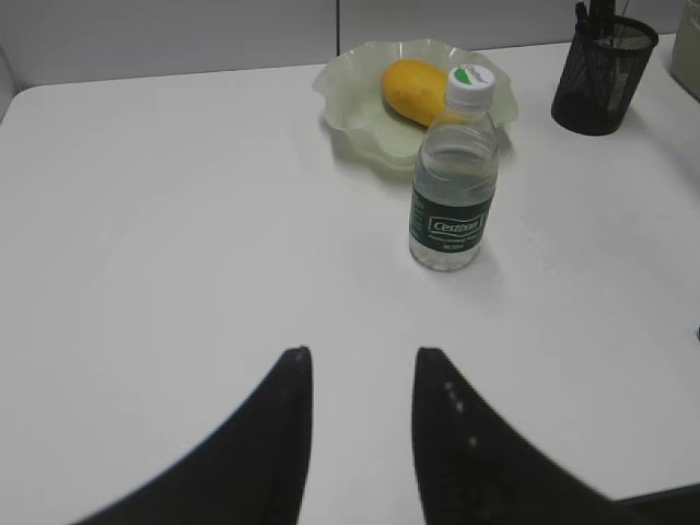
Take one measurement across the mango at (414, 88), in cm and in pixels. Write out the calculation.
Physical size ≈ 6.1 cm
Opposite edges: (401, 116), (427, 63)
Size in the image = √((427 − 401)² + (116 − 63)²) = 59 px
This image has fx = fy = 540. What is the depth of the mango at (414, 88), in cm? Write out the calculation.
Depth = focal length × physical size / size in the image = 540 × 6.1 / 59 = 55.8 cm
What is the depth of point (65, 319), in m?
0.418
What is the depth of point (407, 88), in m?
0.568
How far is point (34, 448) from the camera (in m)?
0.349
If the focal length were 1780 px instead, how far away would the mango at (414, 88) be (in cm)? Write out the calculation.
Depth = focal length × physical size / size in the image = 1780 × 6.1 / 59 = 184.0 cm
